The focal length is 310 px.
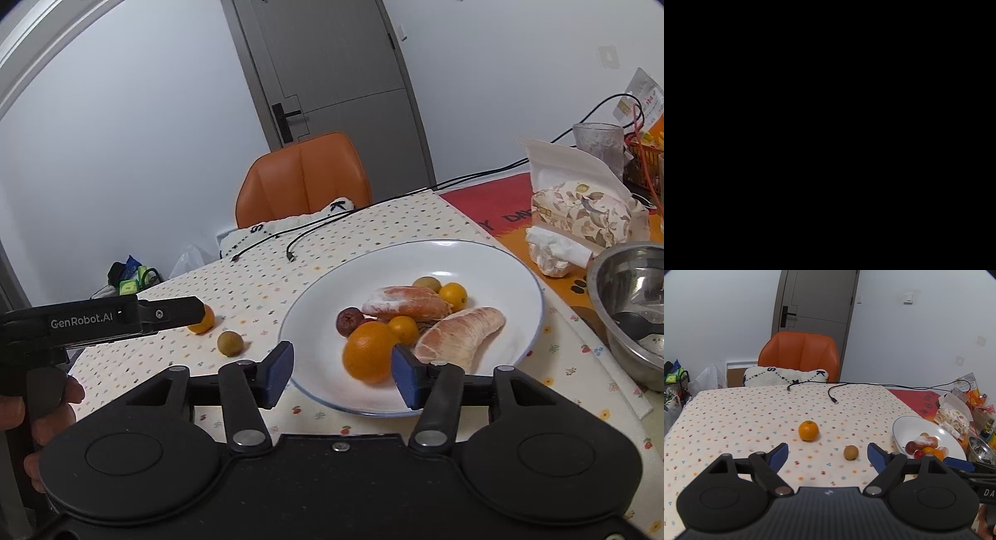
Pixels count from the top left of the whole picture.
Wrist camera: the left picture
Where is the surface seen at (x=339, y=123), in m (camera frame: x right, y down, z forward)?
(-0.007, -0.855, 1.616)

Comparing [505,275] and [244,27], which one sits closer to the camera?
[505,275]

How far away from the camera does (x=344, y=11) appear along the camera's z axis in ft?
4.300

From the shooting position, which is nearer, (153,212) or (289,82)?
(289,82)

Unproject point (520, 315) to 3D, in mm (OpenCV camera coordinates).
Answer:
(131, 30, 199)

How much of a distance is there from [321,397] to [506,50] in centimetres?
107.1

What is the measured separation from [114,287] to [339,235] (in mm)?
1933

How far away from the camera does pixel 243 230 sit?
98.3cm

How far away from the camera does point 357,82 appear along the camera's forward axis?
1520 millimetres

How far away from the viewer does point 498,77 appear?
0.803 metres

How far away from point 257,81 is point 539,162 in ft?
5.440

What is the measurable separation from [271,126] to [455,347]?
1705 mm

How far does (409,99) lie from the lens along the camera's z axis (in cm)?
158.9

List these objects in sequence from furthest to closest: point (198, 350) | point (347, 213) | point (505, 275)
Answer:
point (347, 213), point (198, 350), point (505, 275)

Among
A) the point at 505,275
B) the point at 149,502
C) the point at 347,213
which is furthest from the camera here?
the point at 347,213

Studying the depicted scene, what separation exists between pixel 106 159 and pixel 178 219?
0.695 meters

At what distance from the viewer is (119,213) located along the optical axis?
164.8 centimetres

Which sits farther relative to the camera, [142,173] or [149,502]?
[142,173]

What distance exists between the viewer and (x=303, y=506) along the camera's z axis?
0.040 meters

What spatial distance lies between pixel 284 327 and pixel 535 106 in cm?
94.6

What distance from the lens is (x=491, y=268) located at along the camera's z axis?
0.252 meters

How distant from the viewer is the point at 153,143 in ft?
4.955

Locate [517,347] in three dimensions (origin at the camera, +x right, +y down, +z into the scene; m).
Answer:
(0.112, 0.046, 0.171)
